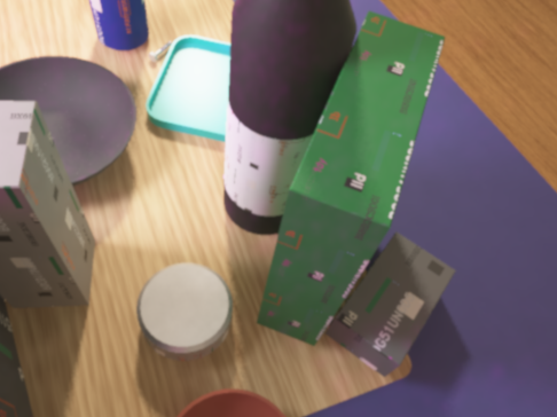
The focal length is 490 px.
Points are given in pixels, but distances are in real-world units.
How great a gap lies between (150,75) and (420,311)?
0.43 m

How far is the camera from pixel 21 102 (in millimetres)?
325

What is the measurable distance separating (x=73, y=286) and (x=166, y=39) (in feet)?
1.24

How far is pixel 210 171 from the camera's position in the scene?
1.818 ft

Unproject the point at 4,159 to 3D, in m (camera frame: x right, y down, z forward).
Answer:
(-0.168, -0.030, 0.300)

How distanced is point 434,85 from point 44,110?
49.8cm

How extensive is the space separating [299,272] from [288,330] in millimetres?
122

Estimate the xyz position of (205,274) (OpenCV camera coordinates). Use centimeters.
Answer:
(-6.7, 6.1, 44.9)

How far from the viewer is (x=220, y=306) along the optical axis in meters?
0.43

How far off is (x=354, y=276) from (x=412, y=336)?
0.462 ft

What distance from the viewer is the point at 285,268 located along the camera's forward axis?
1.158ft

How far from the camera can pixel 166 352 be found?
418mm

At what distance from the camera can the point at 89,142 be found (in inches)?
21.66

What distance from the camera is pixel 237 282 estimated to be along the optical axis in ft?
1.60

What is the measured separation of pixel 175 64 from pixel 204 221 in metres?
0.23

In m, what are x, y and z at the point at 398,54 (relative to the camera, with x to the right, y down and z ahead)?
(0.083, -0.107, 0.347)

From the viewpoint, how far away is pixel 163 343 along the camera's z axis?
0.41m

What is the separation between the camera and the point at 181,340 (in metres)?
0.41
